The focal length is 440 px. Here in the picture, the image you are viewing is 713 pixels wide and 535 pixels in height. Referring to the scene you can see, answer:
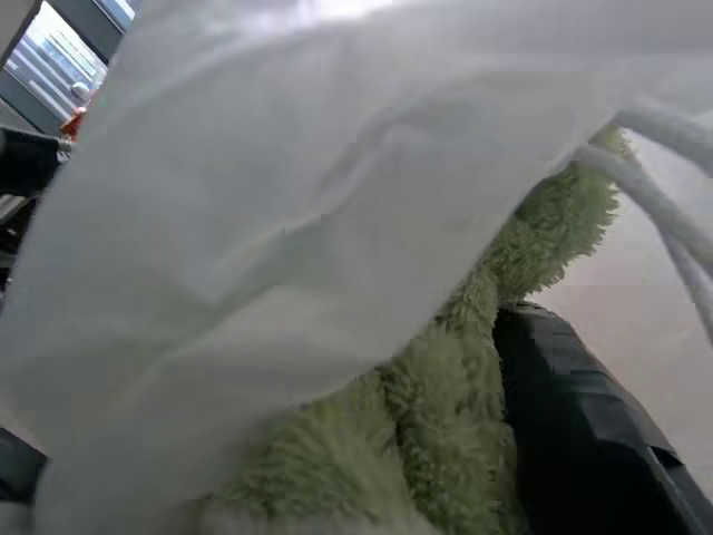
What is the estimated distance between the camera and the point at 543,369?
0.210ft

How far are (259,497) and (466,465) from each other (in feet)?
0.090

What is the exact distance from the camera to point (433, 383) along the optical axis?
0.061 m

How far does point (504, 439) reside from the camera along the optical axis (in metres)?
0.063

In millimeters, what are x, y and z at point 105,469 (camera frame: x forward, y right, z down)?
(64, -37, 30)

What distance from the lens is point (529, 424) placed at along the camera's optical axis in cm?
6.2

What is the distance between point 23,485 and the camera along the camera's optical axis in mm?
66

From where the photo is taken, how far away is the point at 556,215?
73mm

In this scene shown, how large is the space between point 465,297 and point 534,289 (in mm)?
17

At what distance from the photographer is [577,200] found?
73mm

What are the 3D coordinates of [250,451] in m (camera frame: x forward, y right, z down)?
(0.062, -0.015, 0.026)

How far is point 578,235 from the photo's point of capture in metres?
0.074

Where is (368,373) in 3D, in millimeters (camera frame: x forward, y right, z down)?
(61, 2, 15)

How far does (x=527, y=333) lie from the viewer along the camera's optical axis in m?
0.071

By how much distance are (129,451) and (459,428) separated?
0.157 ft

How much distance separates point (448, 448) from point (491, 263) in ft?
0.101
